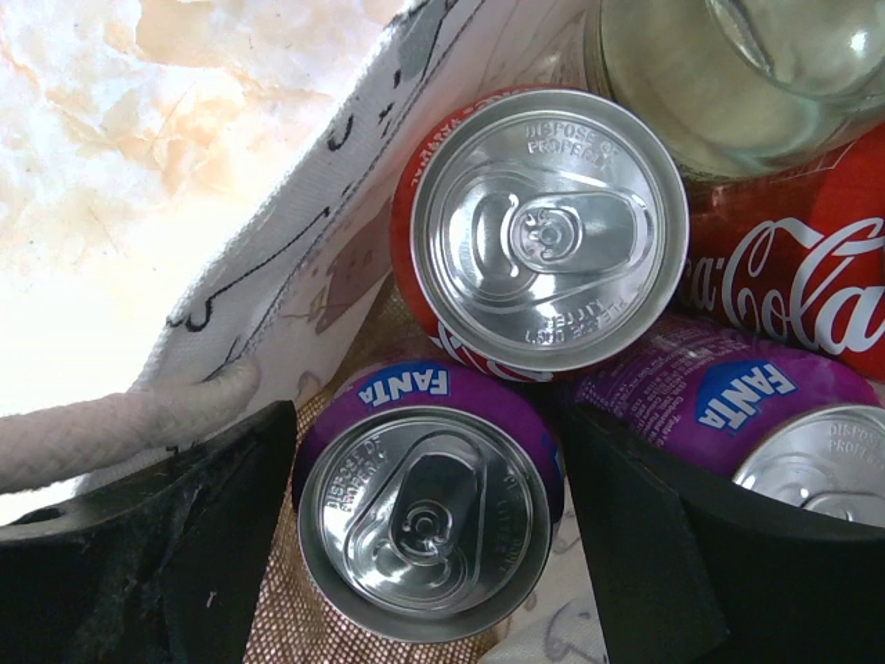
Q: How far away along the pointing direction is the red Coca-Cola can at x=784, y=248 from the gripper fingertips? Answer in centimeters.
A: 1.1 centimeters
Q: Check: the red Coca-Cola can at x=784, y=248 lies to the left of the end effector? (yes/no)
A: No
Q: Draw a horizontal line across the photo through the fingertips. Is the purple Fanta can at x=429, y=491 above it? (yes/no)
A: No
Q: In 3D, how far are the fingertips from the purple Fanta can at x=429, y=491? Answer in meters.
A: 0.042 meters
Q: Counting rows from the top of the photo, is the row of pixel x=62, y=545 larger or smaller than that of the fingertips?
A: Larger
